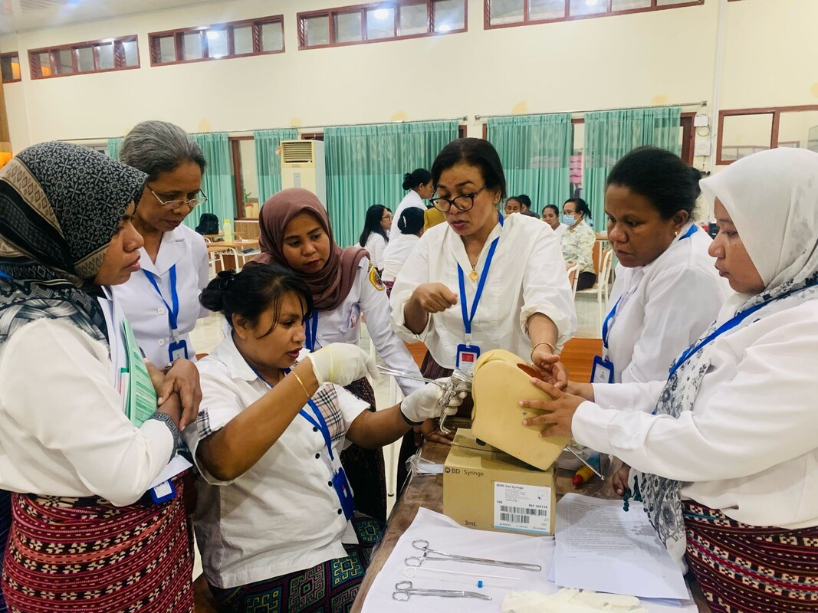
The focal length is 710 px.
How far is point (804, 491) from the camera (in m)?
1.180
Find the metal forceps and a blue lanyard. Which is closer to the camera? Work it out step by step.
Metal forceps: pixel (463, 558), depth ≈ 135.0 cm
Blue lanyard: pixel (478, 289), depth ≈ 206.5 cm
Depths: 135.0 < 206.5
Closer to the camera: metal forceps
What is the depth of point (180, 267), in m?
2.162
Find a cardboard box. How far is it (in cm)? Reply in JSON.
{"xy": [497, 490], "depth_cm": 143.5}
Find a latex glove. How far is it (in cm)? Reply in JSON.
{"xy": [341, 364], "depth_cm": 156.6}
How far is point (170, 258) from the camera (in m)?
2.106
